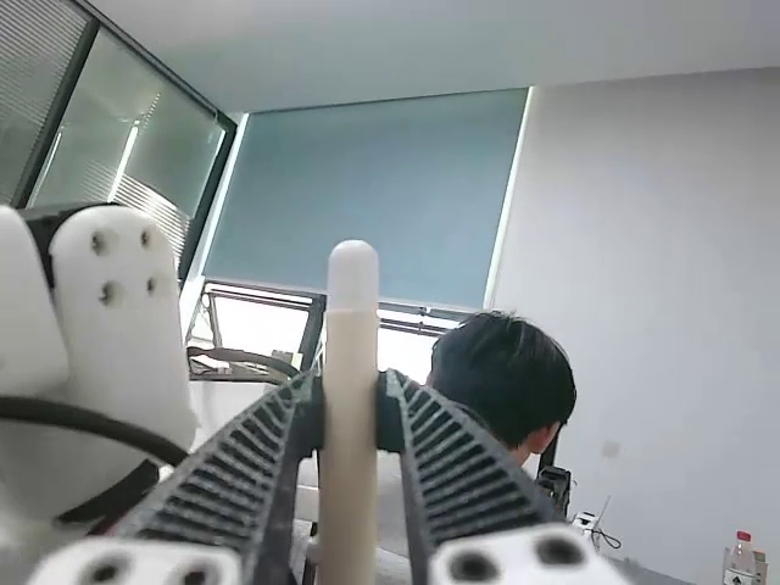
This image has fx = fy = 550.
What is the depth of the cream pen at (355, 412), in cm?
13.8
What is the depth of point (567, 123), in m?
2.363
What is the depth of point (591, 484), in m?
1.849
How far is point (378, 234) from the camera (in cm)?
263.4
